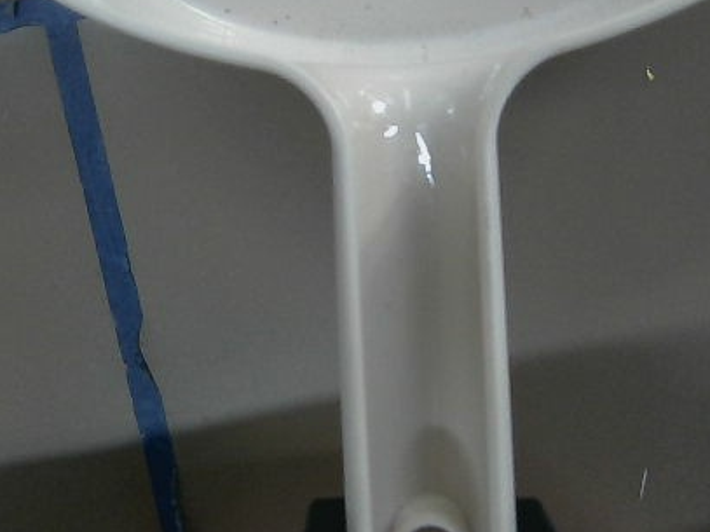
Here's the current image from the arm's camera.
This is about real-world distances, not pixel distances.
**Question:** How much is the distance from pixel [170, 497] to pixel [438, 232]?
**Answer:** 17.5 centimetres

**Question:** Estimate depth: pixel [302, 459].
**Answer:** 27.5 centimetres

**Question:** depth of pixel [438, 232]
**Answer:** 15.0 centimetres

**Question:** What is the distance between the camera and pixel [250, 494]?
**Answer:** 27.9 centimetres

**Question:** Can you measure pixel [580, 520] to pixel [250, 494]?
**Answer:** 11.3 centimetres

